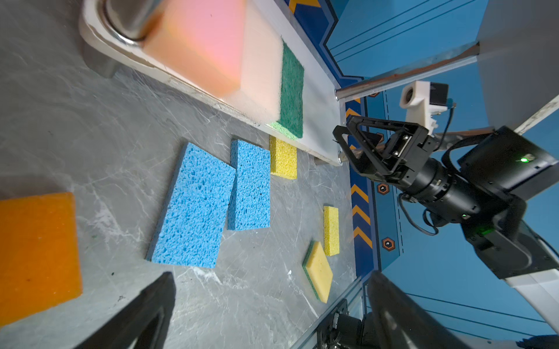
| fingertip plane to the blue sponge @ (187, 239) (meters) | 0.097 |
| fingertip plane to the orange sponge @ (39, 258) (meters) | 0.029 |
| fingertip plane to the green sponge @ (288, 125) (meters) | 0.201 |
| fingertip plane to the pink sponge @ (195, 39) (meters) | 0.109 |
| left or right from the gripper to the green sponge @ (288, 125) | right |
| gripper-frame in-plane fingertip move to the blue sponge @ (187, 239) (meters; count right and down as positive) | (-0.089, 0.067) |
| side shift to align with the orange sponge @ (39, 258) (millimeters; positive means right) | -148 |
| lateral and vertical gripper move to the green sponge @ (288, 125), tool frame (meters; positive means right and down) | (0.025, -0.021) |
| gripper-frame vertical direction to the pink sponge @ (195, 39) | up |
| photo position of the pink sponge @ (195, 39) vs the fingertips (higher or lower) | higher |
